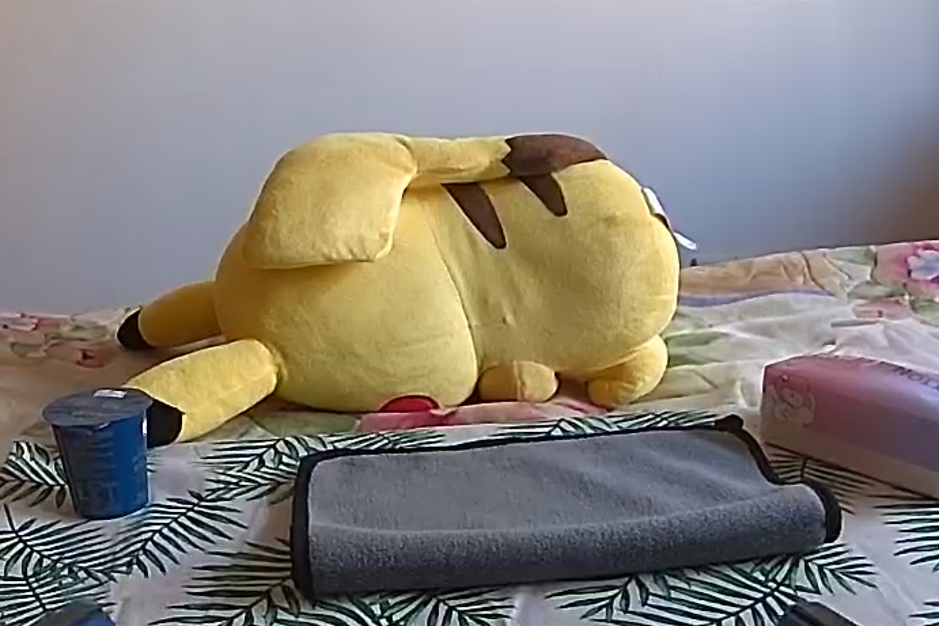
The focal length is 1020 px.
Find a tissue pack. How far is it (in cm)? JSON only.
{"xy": [886, 424], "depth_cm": 57.6}
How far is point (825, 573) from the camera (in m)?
0.484
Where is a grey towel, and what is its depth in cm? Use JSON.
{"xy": [553, 512], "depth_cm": 54.5}
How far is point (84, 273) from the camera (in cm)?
174.6
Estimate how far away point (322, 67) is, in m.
1.668
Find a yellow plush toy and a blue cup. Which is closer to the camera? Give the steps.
Yellow plush toy: pixel (445, 295), depth ≈ 77.2 cm
Blue cup: pixel (101, 451), depth ≈ 55.4 cm
Comparison: 55.4 < 77.2
Answer: blue cup
